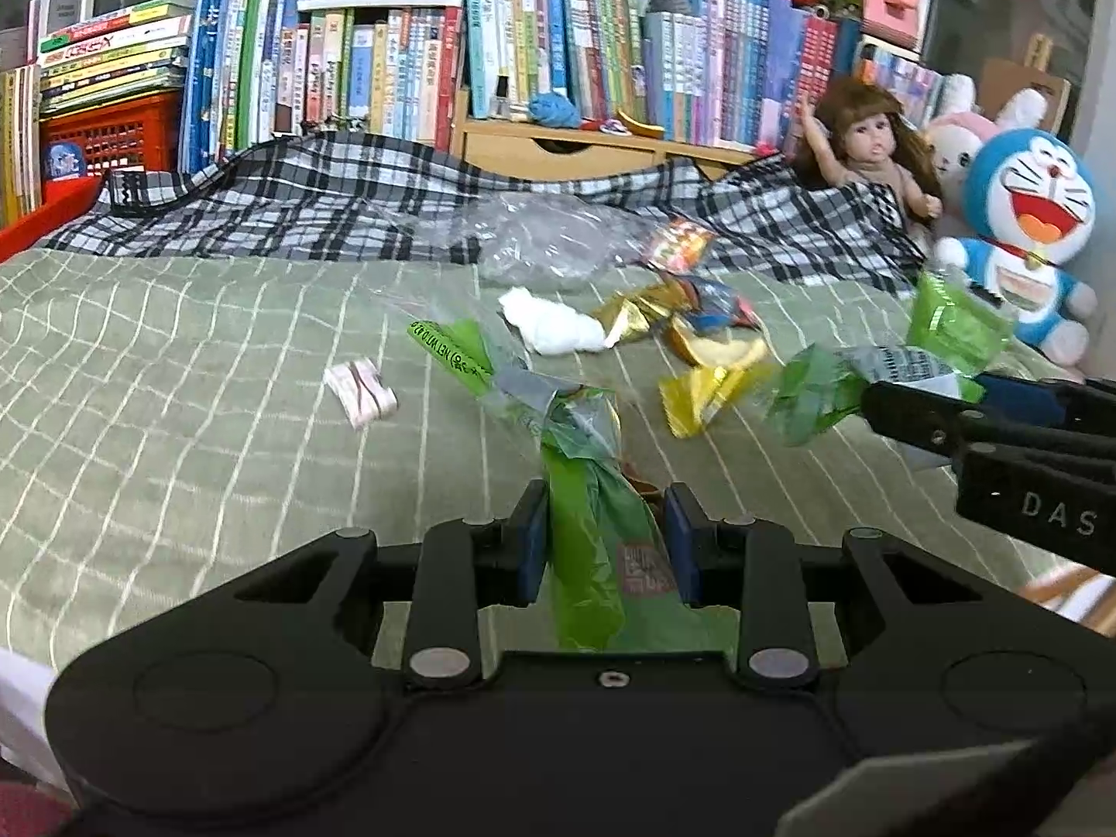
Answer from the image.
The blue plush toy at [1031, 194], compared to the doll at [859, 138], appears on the right side in the image.
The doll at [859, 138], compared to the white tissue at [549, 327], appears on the right side in the image.
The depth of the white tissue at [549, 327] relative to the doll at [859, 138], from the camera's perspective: closer.
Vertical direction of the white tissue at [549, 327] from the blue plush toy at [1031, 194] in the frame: down
